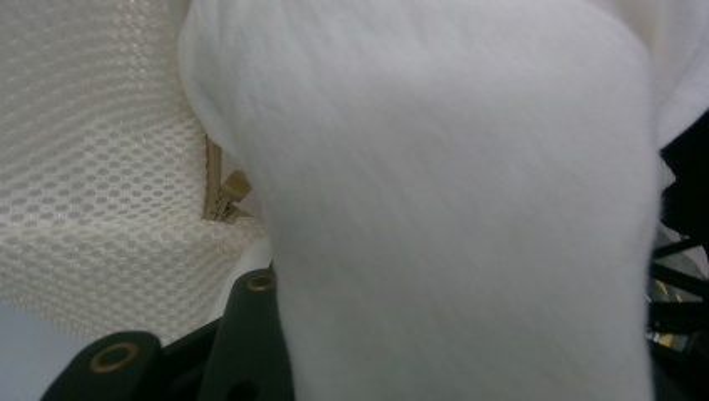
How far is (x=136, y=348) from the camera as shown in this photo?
0.197 ft

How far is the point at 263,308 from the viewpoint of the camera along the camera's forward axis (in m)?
0.07

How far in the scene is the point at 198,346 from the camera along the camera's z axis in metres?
0.07

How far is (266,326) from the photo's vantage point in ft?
0.21

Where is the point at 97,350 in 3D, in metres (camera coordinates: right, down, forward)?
(-0.043, 0.025, 0.060)

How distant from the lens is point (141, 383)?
0.05 meters

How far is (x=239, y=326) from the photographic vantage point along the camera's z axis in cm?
6.5

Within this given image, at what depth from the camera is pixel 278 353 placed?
5.9 cm

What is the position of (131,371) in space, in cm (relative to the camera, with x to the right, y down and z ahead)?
(-3.4, 2.6, 5.6)

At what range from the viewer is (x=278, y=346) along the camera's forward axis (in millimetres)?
60
